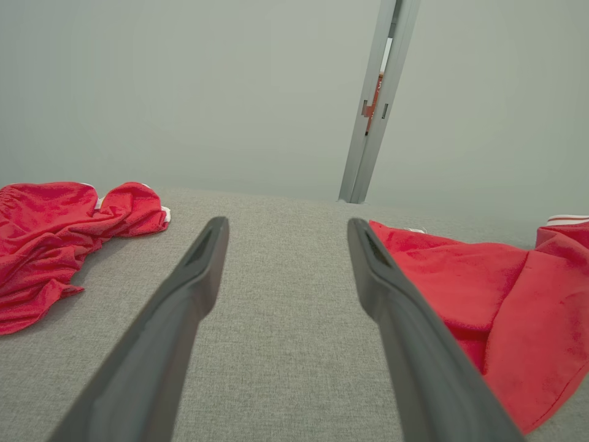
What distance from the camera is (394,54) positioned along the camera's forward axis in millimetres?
667

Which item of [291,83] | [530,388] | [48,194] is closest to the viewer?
[530,388]

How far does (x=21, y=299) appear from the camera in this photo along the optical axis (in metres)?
0.23

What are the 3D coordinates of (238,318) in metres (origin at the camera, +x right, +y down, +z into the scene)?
(-0.048, 0.083, 0.257)

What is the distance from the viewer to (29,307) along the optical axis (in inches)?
9.08

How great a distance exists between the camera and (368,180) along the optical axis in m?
0.81

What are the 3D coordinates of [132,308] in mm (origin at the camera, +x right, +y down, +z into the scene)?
(-138, 75, 250)

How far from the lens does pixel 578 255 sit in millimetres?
326

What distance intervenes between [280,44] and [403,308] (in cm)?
70.3

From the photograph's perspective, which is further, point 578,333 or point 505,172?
point 505,172

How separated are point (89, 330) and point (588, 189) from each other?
1.19 meters

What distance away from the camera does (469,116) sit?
0.74 meters

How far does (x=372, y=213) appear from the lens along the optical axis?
0.48 metres

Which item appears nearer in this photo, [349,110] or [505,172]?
[349,110]

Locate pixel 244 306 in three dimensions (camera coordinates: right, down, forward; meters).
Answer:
(-0.045, 0.076, 0.268)

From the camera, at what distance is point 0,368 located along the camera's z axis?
192 mm

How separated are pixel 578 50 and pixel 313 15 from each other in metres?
0.62

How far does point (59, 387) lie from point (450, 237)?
459 mm

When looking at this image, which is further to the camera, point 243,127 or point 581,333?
point 243,127

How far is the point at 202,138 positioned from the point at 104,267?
512 mm

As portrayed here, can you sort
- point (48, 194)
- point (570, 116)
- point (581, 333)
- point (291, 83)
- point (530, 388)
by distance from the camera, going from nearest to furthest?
point (530, 388) → point (581, 333) → point (48, 194) → point (291, 83) → point (570, 116)

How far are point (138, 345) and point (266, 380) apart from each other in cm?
18.0

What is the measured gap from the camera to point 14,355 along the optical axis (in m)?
0.20
